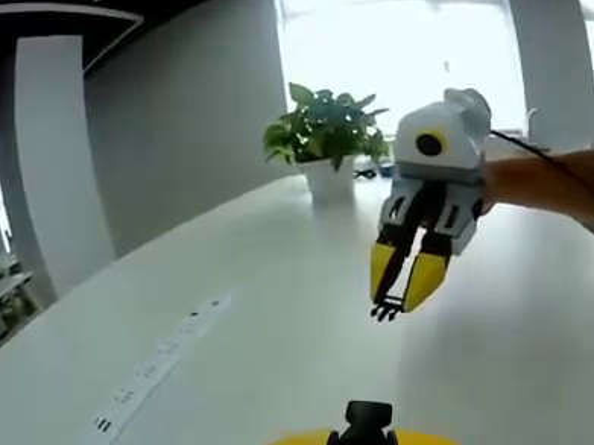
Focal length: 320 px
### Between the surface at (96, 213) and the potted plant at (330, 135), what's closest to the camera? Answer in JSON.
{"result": "potted plant at (330, 135)"}

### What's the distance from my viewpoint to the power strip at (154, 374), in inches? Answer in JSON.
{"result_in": 11.7}

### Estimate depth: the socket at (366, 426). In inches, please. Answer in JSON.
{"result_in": 4.3}

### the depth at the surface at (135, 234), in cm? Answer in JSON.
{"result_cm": 306.8}

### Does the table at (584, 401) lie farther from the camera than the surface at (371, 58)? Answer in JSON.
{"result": false}

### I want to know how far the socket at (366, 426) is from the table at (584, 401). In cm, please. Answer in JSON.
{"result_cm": 18.2}

